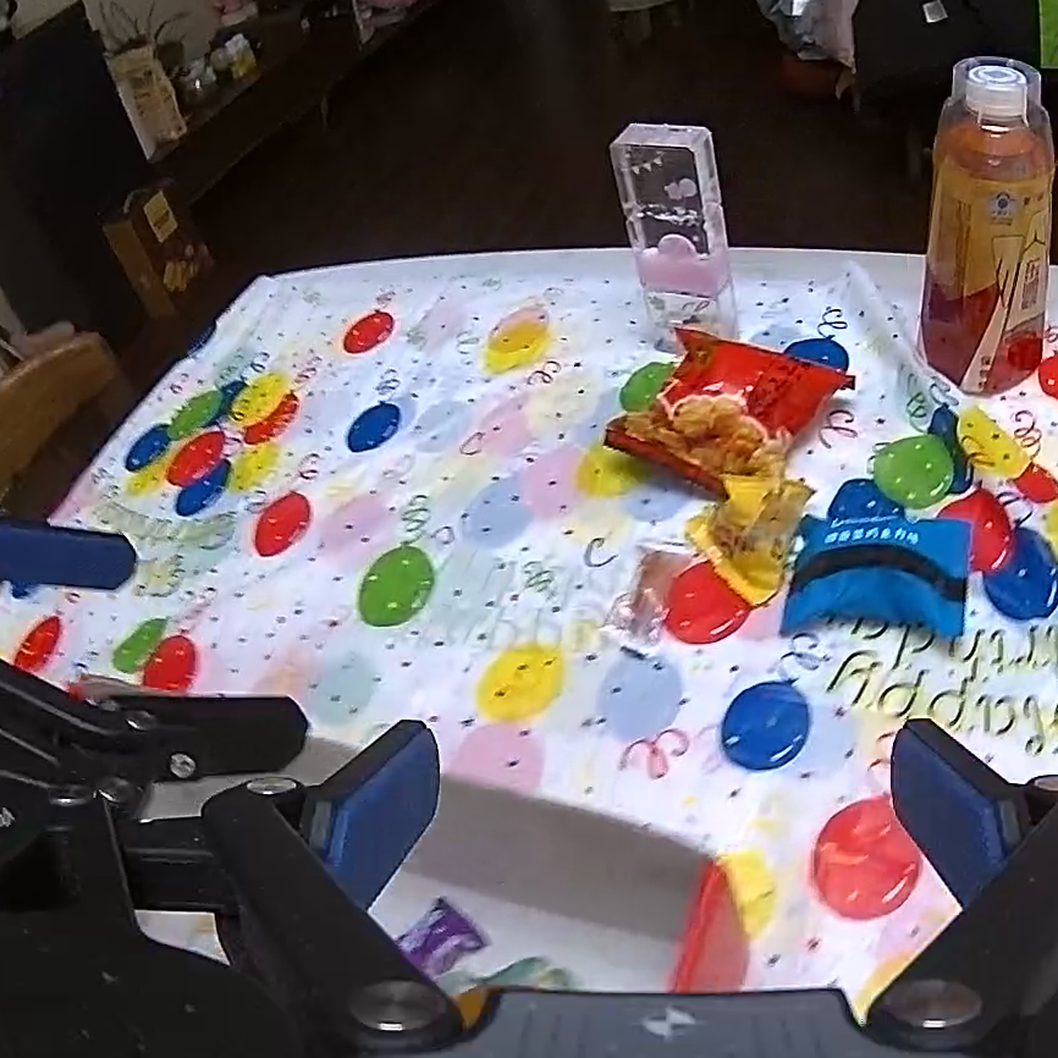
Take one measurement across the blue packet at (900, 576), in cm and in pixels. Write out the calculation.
True size ≈ 8.2 cm
Edges: (792, 574), (966, 578)
Size in the image = sqrt((966 - 792)^2 + (578 - 574)^2) = 174 px
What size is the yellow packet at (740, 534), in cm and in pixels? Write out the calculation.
True size ≈ 5.5 cm
Edges: (726, 580), (759, 476)
Size in the image = sqrt((759 - 726)^2 + (580 - 476)^2) = 109 px
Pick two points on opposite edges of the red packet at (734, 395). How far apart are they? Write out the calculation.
True size ≈ 7.7 cm
Edges: (694, 481), (757, 347)
Size in the image = sqrt((757 - 694)^2 + (481 - 347)^2) = 148 px
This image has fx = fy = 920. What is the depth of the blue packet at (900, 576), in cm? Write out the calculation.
Depth = focal length * true size / size in the image = 920 * 8.2 / 174 = 43.4 cm
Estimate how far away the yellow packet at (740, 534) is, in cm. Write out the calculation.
Depth = focal length * true size / size in the image = 920 * 5.5 / 109 = 46.4 cm
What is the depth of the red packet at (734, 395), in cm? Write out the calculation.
Depth = focal length * true size / size in the image = 920 * 7.7 / 148 = 47.9 cm
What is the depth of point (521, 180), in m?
2.30
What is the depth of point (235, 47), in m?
2.55
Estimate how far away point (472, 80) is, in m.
2.94
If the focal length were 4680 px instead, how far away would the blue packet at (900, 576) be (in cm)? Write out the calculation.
Depth = focal length * true size / size in the image = 4680 * 8.2 / 174 = 220.6 cm
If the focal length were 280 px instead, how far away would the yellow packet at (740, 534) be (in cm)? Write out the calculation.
Depth = focal length * true size / size in the image = 280 * 5.5 / 109 = 14.1 cm
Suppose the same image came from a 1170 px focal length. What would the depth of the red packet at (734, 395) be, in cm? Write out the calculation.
Depth = focal length * true size / size in the image = 1170 * 7.7 / 148 = 60.9 cm
